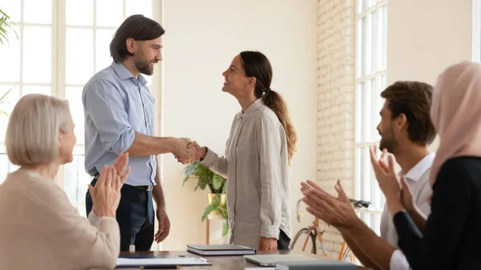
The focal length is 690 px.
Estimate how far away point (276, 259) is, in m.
2.719
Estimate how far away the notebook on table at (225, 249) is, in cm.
309.4
